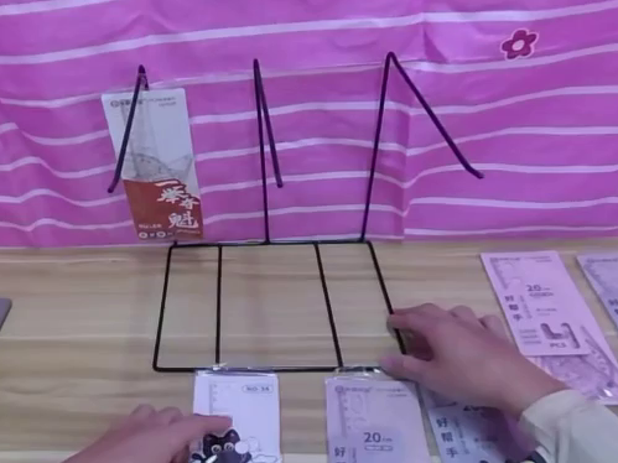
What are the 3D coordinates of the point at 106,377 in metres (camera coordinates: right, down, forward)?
(-0.203, 0.164, 0.562)

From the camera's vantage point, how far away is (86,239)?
2.305 feet

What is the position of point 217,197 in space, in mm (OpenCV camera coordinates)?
(-109, -45, 679)

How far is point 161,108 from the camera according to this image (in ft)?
1.776

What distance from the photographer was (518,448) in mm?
525

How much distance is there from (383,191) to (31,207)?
16.76 inches

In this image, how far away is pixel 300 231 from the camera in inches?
29.11

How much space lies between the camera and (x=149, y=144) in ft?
1.868

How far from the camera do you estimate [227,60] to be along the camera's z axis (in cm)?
55.9

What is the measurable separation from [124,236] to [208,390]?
0.816ft

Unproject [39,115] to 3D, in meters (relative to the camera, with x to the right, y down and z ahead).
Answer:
(-0.273, -0.131, 0.545)

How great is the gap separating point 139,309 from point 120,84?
0.922ft

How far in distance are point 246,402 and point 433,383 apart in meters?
0.168

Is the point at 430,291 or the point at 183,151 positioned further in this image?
the point at 430,291

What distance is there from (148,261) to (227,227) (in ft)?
0.361

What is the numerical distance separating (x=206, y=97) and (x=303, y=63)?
0.341ft

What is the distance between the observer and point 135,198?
2.019 ft

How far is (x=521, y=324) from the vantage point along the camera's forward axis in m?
0.654

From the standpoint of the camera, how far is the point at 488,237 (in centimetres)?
76.4
